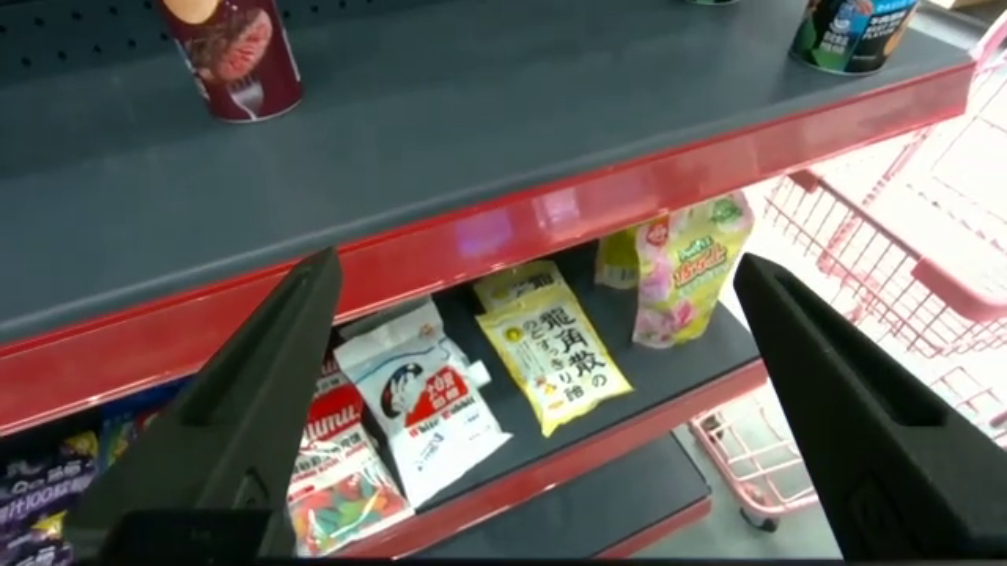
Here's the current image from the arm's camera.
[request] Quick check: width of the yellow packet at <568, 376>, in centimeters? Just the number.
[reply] 13.0
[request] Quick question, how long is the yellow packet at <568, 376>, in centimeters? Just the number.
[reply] 18.6
